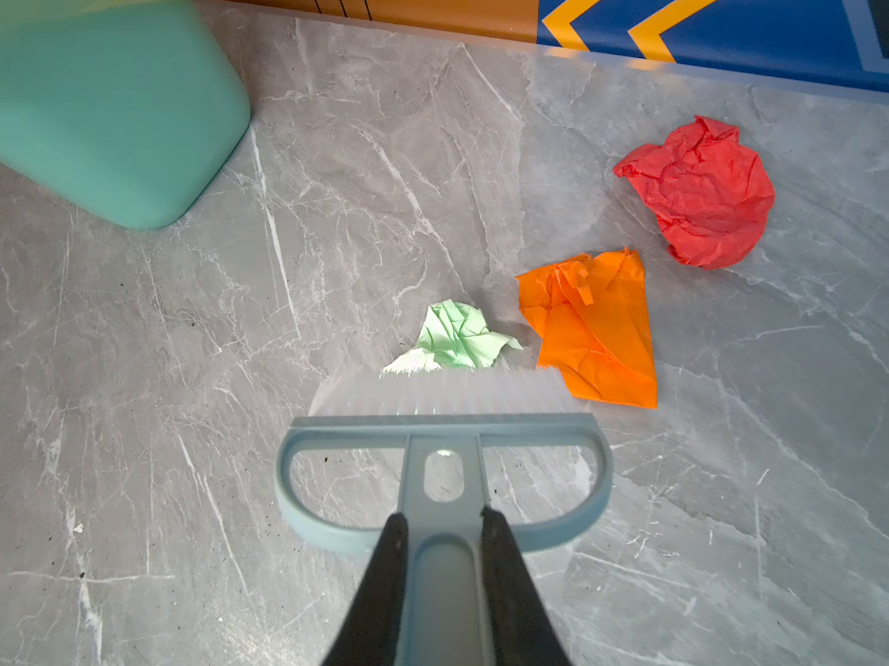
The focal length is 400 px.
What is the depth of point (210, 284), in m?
0.359
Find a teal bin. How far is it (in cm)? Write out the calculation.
Pixel: (102, 100)
Edge pixels: (43, 185), (148, 2)
Apparent span = √((148 - 43)² + (185 - 2)²) = 211 px
Actual span ≈ 15.6 cm
Depth = focal length × actual span / apparent span = 400 × 15.6 / 211 = 29.6 cm
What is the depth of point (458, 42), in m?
0.416
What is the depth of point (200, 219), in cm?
38.8
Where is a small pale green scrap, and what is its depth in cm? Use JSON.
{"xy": [456, 338], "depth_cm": 28.7}
